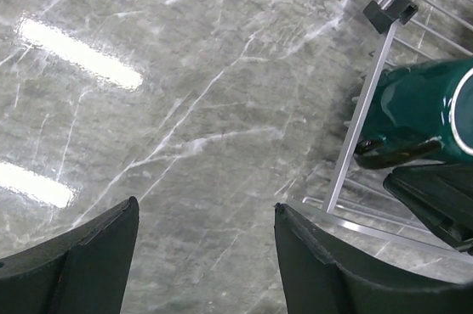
- With the camera as the reference point, is the teal mug farther or closer than the rack located at (355, 203)?
- Closer
- Is the claw right of the rack located at (355, 203)?
- No
- Horizontally in the frame, is the teal mug to the right or left of the hand?
- Right
